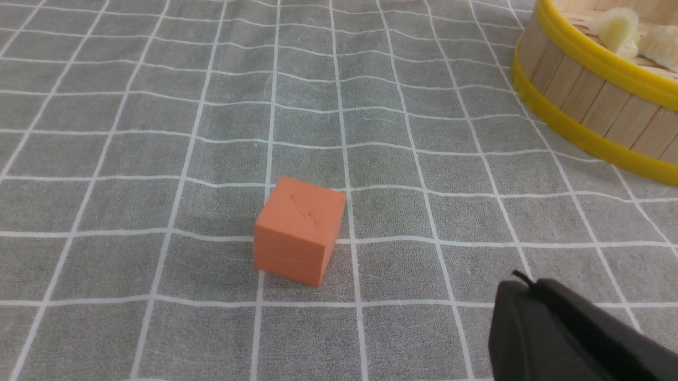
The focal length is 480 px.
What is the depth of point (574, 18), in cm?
44.1
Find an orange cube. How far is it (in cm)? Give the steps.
Position in the image: (297, 225)
Opposite edges: (283, 276), (310, 184)
Size in pixels = √((310 - 283)² + (276 - 184)²) = 96 px
Actual size ≈ 4.7 cm
Depth = focal length × actual size / size in pixels = 480 × 4.7 / 96 = 23.5 cm
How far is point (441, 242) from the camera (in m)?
0.266
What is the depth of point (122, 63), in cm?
34.6
